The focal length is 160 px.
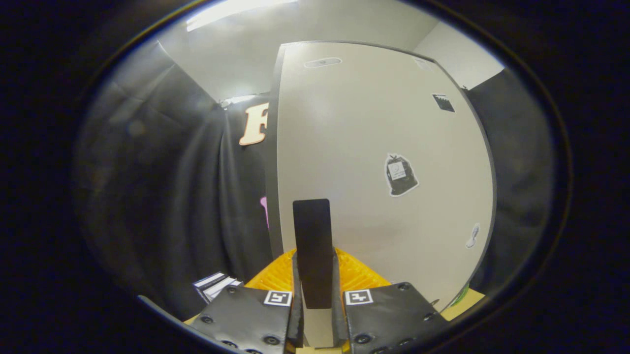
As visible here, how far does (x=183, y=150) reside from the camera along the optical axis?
546mm

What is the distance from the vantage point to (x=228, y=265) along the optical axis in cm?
69.0

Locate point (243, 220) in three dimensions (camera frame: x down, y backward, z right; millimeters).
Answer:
(217, -750, -391)

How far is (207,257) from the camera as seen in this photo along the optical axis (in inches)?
22.54

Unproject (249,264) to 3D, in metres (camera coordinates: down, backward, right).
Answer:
(0.496, -0.701, -0.375)

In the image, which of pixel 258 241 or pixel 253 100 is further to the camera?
pixel 253 100

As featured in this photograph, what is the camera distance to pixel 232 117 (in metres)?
0.897

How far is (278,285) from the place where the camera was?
0.079 meters

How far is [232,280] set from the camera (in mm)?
399

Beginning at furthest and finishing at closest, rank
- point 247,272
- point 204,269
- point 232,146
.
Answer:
point 232,146
point 247,272
point 204,269

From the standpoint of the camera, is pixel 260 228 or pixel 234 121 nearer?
pixel 260 228

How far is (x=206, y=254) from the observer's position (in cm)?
57.3

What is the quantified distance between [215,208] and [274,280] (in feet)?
2.762

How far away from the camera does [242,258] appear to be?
2.322 feet

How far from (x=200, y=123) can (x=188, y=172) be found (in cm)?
33.4

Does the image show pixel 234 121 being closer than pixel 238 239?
No

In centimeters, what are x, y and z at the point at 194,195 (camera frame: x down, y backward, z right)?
(6.9, -60.0, -60.0)

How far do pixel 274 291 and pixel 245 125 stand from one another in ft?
3.367

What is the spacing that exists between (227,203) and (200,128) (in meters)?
0.509

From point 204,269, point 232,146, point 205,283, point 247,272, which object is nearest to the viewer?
point 205,283

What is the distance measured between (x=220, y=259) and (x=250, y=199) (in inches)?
16.89

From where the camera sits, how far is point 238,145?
2.730 ft

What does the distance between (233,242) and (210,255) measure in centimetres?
16.4
